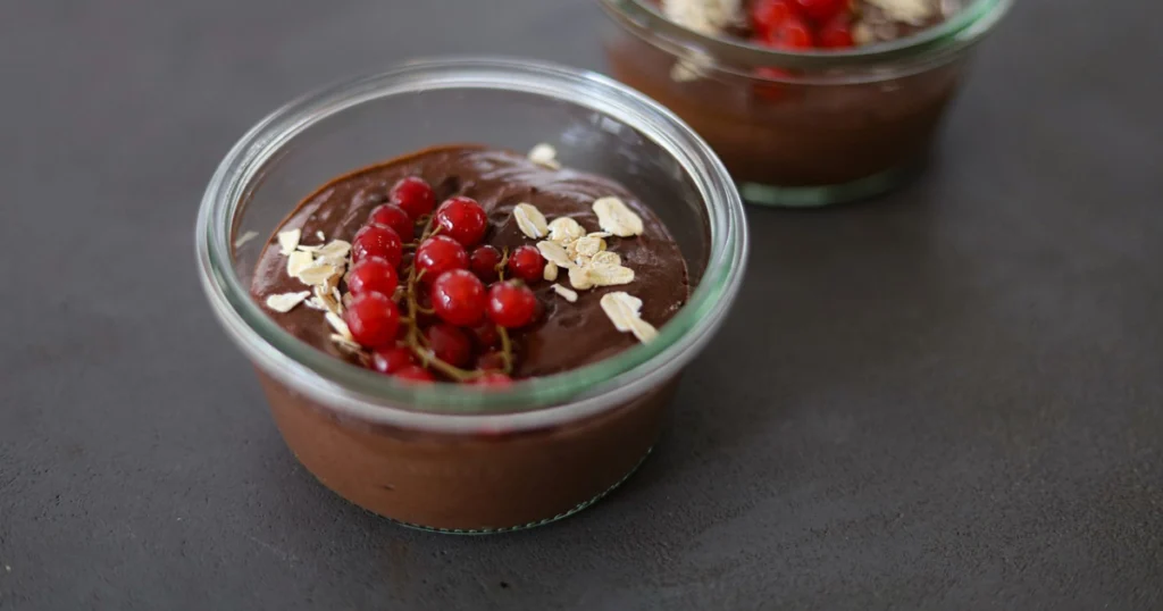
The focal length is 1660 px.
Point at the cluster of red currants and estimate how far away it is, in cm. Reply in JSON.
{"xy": [442, 286], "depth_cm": 32.7}
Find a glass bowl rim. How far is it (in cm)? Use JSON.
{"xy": [456, 396], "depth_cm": 30.5}
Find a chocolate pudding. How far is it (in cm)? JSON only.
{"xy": [562, 327], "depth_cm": 33.3}
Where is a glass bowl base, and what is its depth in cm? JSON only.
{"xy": [533, 522], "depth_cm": 34.5}
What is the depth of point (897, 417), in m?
0.377
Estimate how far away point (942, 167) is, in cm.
44.8
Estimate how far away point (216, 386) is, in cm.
37.5
